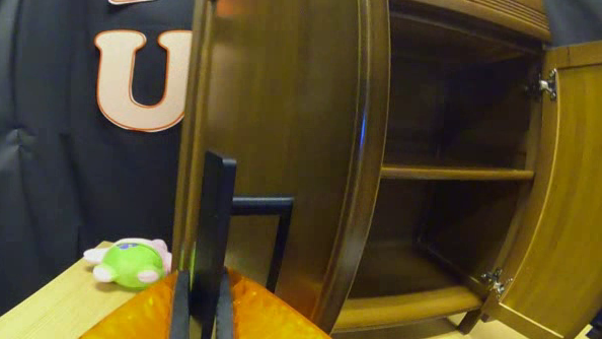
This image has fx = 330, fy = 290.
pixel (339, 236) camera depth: 149 millimeters
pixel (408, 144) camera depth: 774 millimeters
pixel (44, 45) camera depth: 649 millimeters
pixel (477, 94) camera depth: 626 millimeters
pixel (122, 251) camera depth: 571 millimeters
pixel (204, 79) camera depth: 327 millimeters
